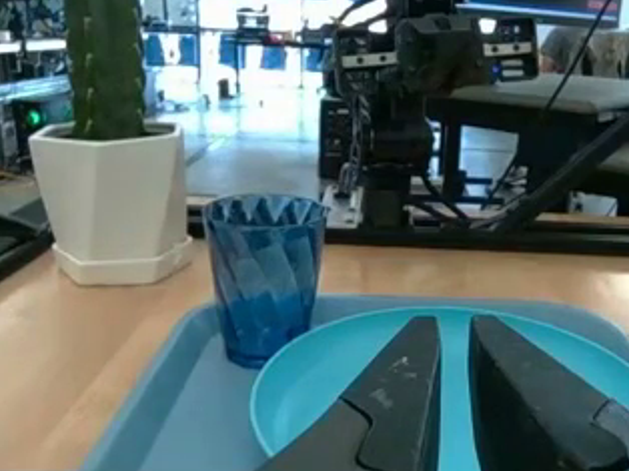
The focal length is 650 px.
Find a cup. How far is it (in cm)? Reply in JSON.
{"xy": [265, 277], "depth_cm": 43.5}
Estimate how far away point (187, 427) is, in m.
0.397
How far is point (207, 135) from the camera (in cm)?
508.1
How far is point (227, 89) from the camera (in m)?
5.194
